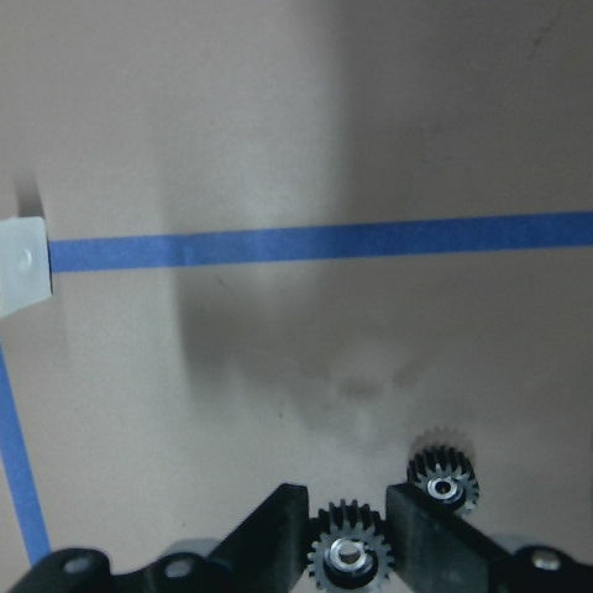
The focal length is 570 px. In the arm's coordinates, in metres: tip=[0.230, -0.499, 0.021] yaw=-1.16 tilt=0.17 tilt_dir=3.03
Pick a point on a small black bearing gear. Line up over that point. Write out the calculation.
Small black bearing gear: at (352, 557)
Spot straight below the gripper: (344, 504)
Error right in the image ~ 0.002 m
Error up in the image ~ -0.001 m
Image right, in the arm's axes = (cos(yaw), sin(yaw)) = (cos(-1.16), sin(-1.16)) = (0.399, -0.917)
Image up, in the arm's axes = (-sin(yaw), cos(yaw)) = (0.917, 0.399)
Move = error right * image right + error up * image up = 0.002 * (0.399, -0.917) + (-0.001) * (0.917, 0.399) = (0.000, -0.002) m
Target = tip + move = (0.230, -0.499) + (0.000, -0.002) = (0.230, -0.501) m
Distance to move = sqrt(0.000**2 + (-0.002)**2) = 0.002 m
Lined up already (within 0.02 m)? 0.002 < 0.02, so yes
